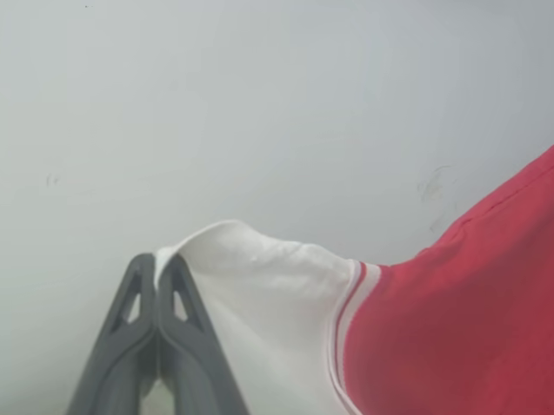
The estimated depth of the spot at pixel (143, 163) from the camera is 62.3 centimetres.
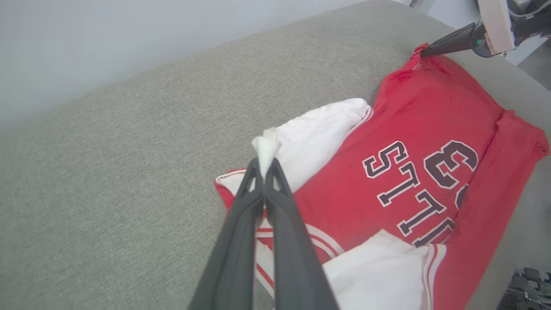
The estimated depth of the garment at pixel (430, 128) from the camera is 27.7 centimetres.
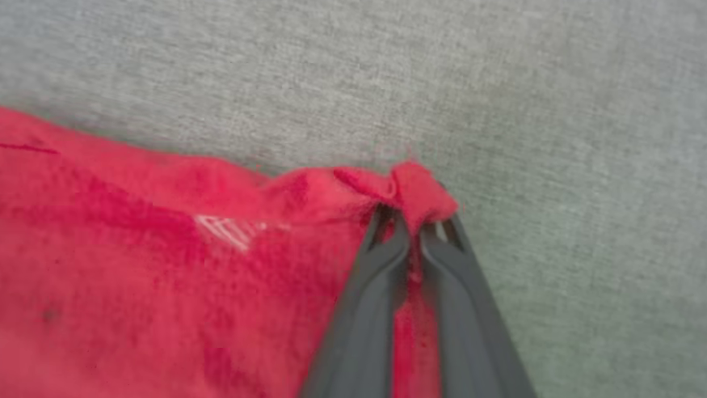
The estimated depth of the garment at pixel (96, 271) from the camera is 11.5 centimetres.
